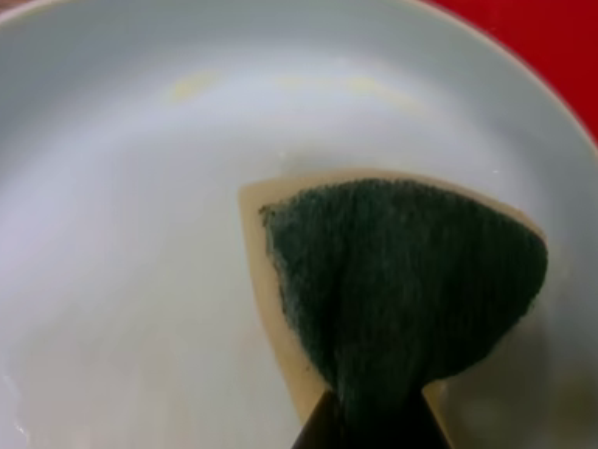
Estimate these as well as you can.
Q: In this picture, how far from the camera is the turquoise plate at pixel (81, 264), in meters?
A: ~0.128 meters
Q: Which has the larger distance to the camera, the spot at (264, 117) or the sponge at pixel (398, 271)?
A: the spot at (264, 117)
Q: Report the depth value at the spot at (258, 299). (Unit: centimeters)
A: ~12.8 centimeters
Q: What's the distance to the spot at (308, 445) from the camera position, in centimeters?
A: ~7.0 centimeters
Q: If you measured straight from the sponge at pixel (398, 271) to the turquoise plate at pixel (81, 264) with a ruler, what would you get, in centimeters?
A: ~7.6 centimeters
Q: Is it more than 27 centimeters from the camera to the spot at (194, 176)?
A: nope
